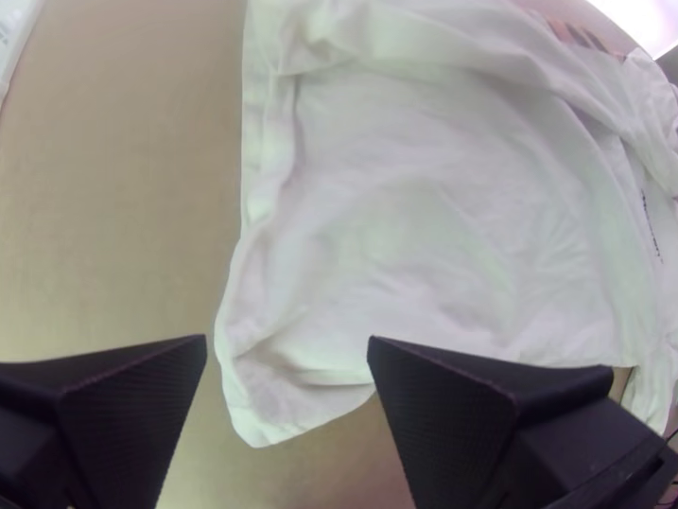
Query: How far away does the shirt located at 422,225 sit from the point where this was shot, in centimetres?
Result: Around 19 centimetres.
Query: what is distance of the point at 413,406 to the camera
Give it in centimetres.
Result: That's 8 centimetres.
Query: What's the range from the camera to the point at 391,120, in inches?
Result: I'd say 8 inches.
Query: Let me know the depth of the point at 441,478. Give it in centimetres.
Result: The camera is 6 centimetres from the point at 441,478.
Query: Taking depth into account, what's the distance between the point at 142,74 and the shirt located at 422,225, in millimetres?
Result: Roughly 213 millimetres in a straight line.
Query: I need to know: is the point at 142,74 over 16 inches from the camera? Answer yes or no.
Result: No.
